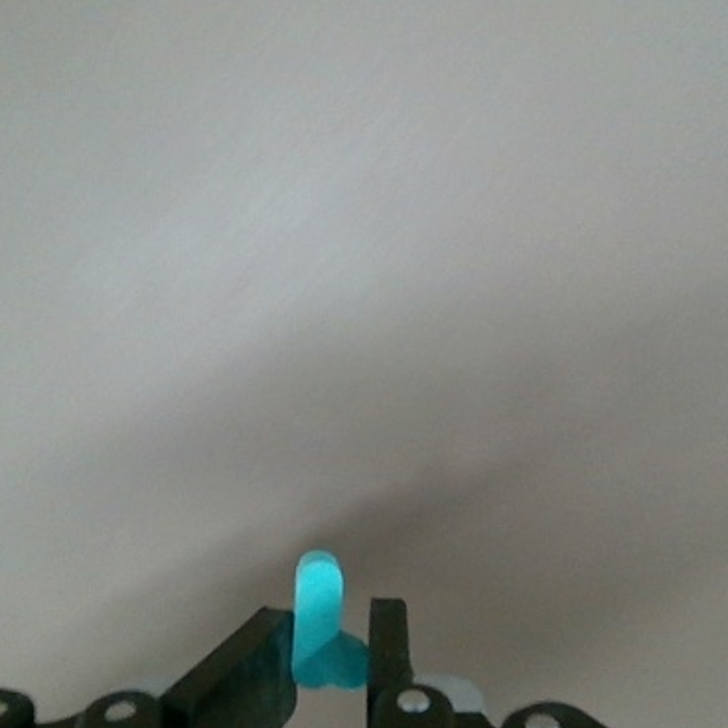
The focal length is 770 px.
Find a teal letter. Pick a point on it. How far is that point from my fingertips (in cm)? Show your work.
Where the fingertips would meet: at (321, 643), depth ≈ 16.4 cm
Teal letter: at (318, 618), depth ≈ 15.3 cm
Ahead = object depth - fingertip depth = 15.3 - 16.4 = -1.1 cm
Right of the fingertips ≈ 0.0 cm
Down from the fingertips ≈ -0.9 cm
Straight-line distance = sqrt(ahead^2 + right^2 + down^2) = sqrt((-1.1)^2 + 0.0^2 + (-0.9)^2) = 1.4 cm
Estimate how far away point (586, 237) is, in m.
0.250
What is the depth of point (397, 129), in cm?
24.4
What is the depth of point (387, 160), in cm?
24.5
